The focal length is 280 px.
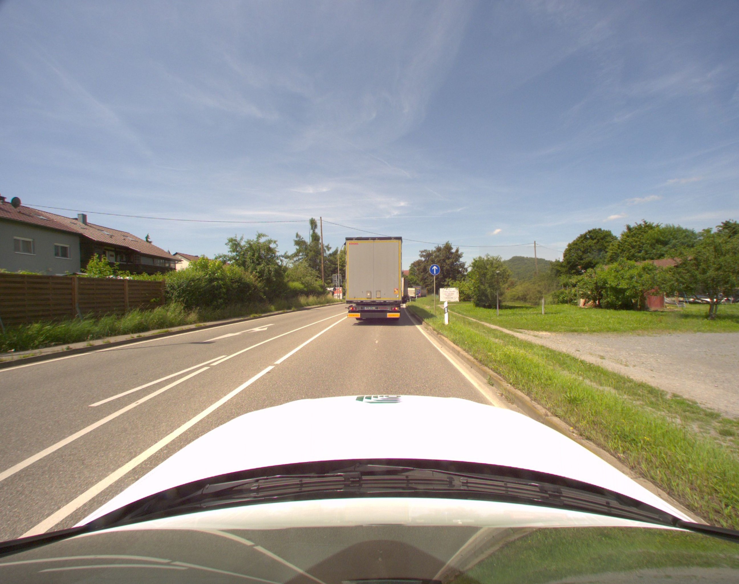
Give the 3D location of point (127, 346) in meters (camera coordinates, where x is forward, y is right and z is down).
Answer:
(8.09, -7.25, 1.62)

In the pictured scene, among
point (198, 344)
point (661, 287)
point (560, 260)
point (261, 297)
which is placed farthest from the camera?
point (560, 260)

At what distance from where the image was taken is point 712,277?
13.9 m

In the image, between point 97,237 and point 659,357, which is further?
point 97,237

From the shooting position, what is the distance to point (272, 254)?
23134 millimetres

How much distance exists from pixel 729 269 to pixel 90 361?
25.4 meters

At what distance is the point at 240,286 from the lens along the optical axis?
1753 cm

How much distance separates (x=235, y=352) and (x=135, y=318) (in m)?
6.00

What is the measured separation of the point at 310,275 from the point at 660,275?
28.9 m

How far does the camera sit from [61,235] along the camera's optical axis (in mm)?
25245

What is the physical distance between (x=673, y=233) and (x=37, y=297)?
6078 centimetres

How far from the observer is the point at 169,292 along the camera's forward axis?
514 inches

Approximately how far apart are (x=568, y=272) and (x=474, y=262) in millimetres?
20650

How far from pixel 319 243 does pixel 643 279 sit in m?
39.2

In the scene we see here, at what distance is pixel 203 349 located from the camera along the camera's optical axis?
7.52m

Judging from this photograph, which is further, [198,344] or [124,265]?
[124,265]

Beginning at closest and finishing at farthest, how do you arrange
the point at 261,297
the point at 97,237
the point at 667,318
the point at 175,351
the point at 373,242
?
the point at 175,351 → the point at 373,242 → the point at 667,318 → the point at 261,297 → the point at 97,237

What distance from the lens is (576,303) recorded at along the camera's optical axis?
998 inches

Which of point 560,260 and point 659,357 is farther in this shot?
point 560,260

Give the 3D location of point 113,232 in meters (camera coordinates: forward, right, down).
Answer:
(34.39, -32.44, -7.08)

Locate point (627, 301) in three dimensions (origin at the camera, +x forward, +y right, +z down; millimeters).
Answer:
(19434, 17783, 789)

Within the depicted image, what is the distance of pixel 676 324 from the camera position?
1314cm

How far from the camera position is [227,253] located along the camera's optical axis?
21.9 meters
